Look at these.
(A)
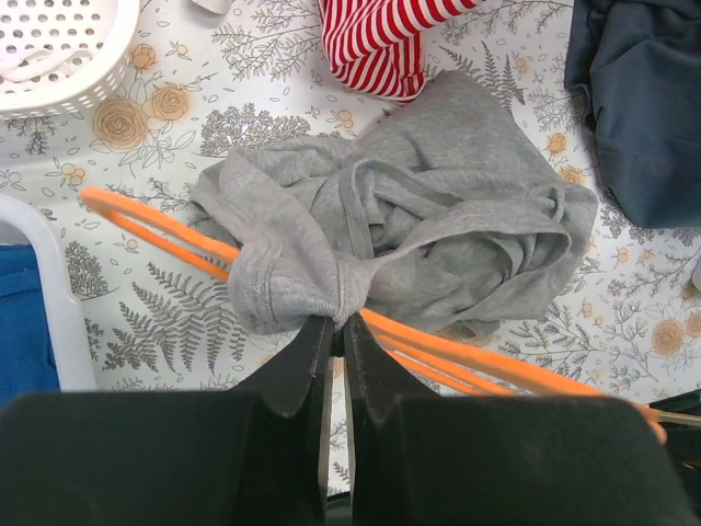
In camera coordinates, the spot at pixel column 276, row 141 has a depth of 356 millimetres.
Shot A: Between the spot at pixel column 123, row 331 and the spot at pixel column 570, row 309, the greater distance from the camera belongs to the spot at pixel column 570, row 309.
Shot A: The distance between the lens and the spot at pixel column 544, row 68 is 409 millimetres.
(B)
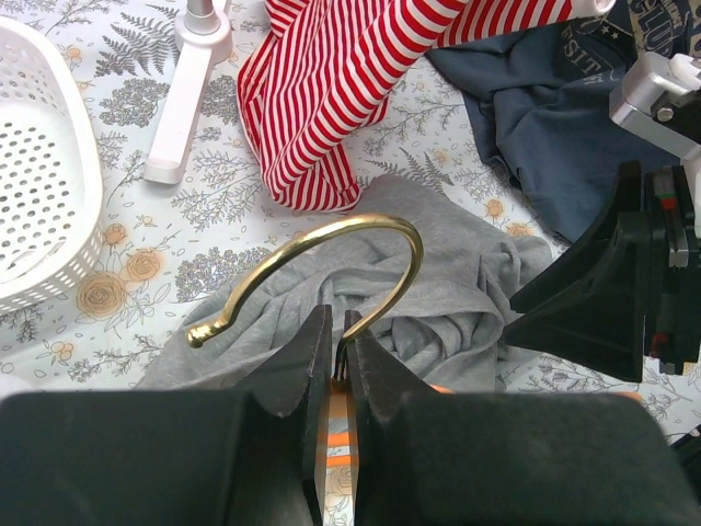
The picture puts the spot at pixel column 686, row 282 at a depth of 192 millimetres.
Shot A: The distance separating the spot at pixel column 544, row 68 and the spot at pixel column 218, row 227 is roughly 341 millimetres.
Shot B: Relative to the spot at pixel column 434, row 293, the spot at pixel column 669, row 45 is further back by 74 millimetres.
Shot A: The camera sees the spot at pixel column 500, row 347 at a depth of 407 millimetres.
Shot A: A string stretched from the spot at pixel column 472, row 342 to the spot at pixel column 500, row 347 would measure 30 millimetres.
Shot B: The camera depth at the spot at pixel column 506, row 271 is 391 millimetres.
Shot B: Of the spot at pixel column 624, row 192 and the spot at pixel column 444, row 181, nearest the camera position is the spot at pixel column 624, row 192.
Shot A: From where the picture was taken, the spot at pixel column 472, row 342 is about 401 millimetres away.
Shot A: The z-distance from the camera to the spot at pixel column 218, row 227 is 347 millimetres.
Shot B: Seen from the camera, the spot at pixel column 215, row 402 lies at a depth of 36 millimetres.
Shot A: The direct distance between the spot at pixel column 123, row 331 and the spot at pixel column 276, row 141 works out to 195 millimetres.
